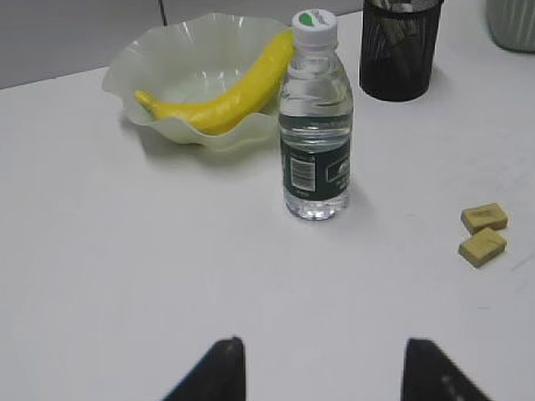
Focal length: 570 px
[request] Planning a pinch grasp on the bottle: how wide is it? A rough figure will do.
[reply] 5 cm.
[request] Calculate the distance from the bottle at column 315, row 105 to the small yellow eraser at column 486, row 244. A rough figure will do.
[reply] 18 cm.
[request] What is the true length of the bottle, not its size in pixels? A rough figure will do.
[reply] 17 cm.
